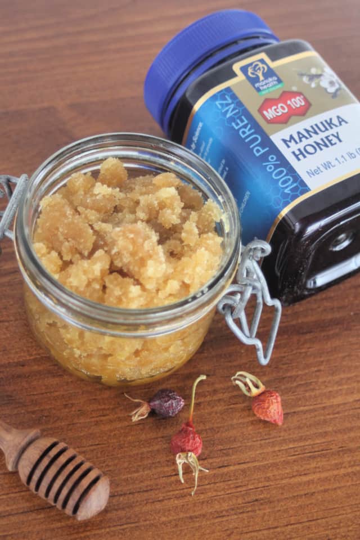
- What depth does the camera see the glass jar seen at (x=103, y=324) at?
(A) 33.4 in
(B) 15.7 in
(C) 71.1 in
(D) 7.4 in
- (B)
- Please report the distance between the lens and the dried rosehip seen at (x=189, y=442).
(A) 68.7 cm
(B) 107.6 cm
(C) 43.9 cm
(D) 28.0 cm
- (C)
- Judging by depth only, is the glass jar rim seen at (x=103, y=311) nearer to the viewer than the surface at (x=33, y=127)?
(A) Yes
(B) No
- (A)
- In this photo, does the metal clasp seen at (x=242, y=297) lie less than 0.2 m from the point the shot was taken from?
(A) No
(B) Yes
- (A)
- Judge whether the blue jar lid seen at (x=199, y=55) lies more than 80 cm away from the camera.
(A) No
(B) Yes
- (A)
